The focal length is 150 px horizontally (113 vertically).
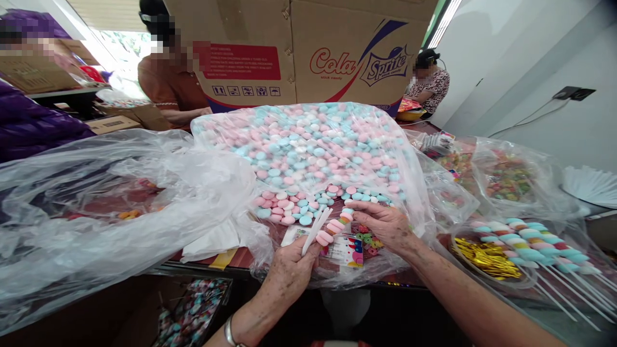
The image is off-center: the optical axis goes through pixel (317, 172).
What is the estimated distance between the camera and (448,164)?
0.516m

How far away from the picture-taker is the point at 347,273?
0.260 meters

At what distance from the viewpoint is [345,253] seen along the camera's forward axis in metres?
0.286

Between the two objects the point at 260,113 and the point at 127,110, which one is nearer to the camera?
the point at 260,113

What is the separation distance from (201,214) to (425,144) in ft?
2.163

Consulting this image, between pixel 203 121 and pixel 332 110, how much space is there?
0.312 m

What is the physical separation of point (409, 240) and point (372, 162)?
24.0 cm

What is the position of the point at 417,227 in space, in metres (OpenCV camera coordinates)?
(0.196, 0.144, 0.298)

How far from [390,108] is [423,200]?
1.669ft

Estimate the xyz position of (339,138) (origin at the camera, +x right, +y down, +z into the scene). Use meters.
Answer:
(0.053, -0.115, 0.381)

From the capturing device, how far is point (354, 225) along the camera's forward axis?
1.119 ft

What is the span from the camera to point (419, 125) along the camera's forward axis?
101.7 cm

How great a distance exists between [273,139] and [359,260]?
14.29 inches

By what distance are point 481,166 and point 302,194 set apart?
0.540 metres

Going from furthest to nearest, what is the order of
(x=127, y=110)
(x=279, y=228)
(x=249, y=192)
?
(x=127, y=110), (x=279, y=228), (x=249, y=192)

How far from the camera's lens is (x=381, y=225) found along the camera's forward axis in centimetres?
24.0

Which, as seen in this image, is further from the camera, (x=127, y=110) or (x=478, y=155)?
(x=127, y=110)

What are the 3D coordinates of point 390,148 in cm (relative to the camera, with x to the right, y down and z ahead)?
(18.6, -8.4, 38.9)

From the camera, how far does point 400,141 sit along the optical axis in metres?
0.394

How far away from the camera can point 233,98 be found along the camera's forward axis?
1.521ft

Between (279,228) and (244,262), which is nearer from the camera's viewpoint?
(244,262)

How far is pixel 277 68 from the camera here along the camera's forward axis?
431 mm

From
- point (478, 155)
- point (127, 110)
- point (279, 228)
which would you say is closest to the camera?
point (279, 228)
